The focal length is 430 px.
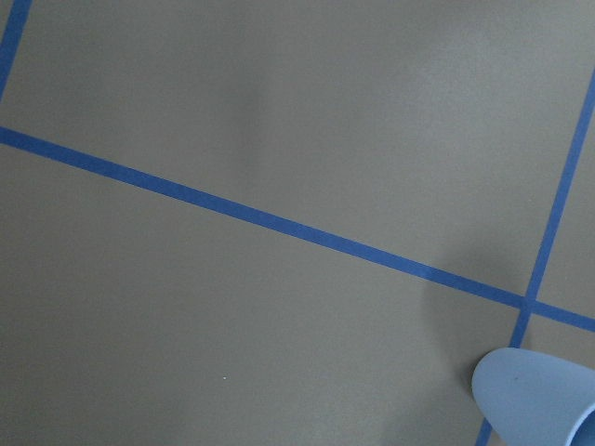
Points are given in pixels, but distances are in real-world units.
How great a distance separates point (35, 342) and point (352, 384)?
21.7cm

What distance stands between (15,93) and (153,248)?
0.129 m

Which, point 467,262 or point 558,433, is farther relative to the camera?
point 467,262

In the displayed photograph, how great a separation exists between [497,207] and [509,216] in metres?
0.012

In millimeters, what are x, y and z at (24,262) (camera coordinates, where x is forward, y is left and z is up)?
(277, 175, -24)

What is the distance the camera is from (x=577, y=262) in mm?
341

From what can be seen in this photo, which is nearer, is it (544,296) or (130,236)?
(130,236)

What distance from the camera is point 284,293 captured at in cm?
30.4

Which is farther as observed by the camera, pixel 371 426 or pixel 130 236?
pixel 371 426

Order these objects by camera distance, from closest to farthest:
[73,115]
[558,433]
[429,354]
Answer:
[558,433]
[73,115]
[429,354]

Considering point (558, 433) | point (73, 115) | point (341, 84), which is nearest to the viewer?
point (558, 433)

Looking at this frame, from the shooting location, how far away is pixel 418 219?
31.7 centimetres

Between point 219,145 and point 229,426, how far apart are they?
19.5 centimetres

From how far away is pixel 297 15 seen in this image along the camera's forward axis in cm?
29.5

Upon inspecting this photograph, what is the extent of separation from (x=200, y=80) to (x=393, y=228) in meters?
0.169

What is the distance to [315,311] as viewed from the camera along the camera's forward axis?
1.013 ft

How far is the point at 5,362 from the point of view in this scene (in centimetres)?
27.8

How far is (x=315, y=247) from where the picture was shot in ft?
1.004

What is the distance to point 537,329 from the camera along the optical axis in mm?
339

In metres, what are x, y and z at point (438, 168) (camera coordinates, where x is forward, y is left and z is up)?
(0.317, -0.103, 0.042)

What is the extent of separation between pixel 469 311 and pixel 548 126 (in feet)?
0.503

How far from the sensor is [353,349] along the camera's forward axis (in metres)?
0.315

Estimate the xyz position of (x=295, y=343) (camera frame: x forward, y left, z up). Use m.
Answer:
(0.308, 0.002, -0.084)
